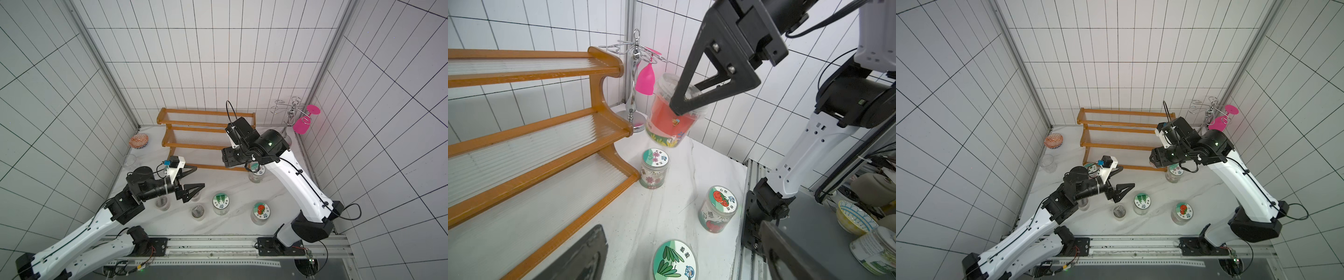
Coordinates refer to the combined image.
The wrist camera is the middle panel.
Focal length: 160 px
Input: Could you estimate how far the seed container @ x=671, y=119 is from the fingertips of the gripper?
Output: about 0.117 metres
